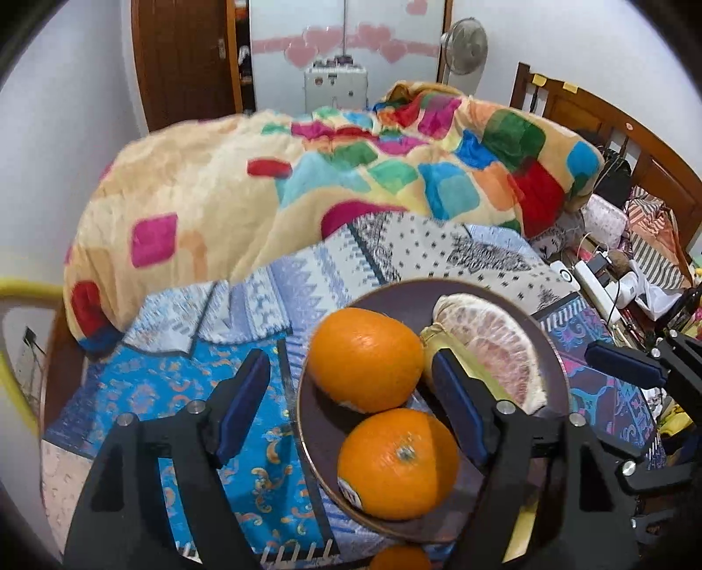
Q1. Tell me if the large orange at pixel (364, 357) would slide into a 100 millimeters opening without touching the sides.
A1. Yes

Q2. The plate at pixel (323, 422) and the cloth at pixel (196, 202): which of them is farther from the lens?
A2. The cloth

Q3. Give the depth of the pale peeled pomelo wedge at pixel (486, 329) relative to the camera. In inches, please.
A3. 7 inches

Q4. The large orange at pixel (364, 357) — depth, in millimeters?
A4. 123 millimeters

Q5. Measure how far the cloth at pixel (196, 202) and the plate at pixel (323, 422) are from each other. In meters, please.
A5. 0.37 meters

